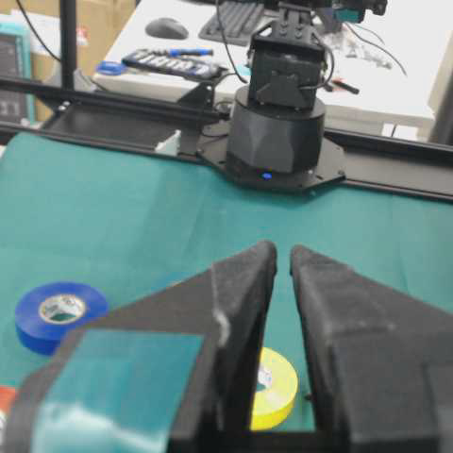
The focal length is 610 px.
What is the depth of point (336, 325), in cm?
9.4
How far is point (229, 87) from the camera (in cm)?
109.7
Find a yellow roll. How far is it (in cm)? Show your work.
Pixel: (274, 401)
Edges: (262, 389), (295, 394)
Apparent size = sqrt((295 - 262)^2 + (394 - 389)^2) = 33 px
Actual size: about 2.6 cm
Depth = focal length * actual size / apparent size = 610 * 2.6 / 33 = 48.1 cm
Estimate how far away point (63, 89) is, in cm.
95.8
